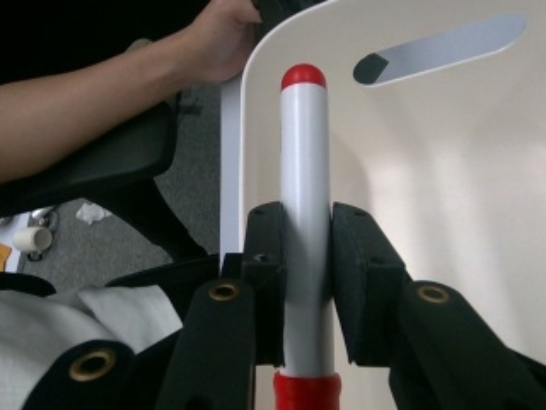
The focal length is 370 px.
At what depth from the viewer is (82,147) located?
0.359 m

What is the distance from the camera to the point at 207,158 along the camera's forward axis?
125.7 centimetres

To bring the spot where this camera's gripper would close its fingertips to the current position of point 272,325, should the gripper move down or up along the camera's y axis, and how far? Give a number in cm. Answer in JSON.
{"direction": "down", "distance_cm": 1.8}

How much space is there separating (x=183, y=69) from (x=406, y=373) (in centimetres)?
32.4

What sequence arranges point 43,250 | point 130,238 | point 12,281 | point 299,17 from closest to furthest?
1. point 299,17
2. point 12,281
3. point 130,238
4. point 43,250

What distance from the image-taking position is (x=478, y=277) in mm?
226

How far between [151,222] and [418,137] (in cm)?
36.0

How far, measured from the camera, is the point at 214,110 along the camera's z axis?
1335 millimetres

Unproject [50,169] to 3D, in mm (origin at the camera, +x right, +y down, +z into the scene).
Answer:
(-220, -35, 362)

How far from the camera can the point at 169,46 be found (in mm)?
324

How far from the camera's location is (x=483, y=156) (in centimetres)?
25.2

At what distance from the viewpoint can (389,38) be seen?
18.4cm

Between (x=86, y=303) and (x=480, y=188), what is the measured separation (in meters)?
0.412

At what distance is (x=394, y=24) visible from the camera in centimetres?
17.7

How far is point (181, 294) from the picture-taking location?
0.418 m

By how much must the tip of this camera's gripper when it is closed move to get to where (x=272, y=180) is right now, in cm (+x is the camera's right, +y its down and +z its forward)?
(-0.8, -1.8, 6.1)

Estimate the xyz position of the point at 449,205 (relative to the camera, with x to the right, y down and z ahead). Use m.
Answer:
(0.119, 0.001, 0.250)

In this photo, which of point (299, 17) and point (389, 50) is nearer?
point (299, 17)

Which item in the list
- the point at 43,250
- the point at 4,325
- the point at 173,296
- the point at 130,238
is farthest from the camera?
the point at 43,250

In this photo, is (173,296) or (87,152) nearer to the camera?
(87,152)

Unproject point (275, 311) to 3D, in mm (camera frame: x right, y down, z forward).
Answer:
(0, 22, 76)

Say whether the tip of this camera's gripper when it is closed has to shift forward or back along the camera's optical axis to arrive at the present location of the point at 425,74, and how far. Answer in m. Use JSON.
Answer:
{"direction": "forward", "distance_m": 0.093}

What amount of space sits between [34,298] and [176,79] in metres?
0.288

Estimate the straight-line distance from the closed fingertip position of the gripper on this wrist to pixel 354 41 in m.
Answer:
0.118

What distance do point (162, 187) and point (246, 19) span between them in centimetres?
103.9

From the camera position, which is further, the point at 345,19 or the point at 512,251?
the point at 512,251

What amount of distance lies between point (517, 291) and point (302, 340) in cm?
18.7
